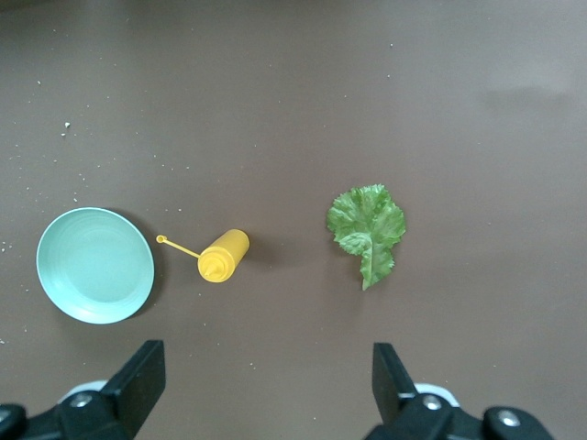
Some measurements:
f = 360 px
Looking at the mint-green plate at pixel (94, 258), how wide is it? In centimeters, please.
~20 cm
